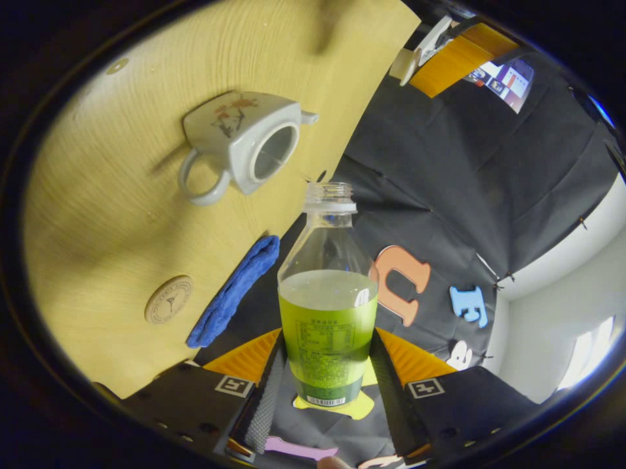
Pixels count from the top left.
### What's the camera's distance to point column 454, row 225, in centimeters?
100.2 cm.

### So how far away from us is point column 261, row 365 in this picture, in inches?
3.4 in.

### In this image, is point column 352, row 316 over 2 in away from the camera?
Yes.

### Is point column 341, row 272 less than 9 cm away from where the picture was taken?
No.

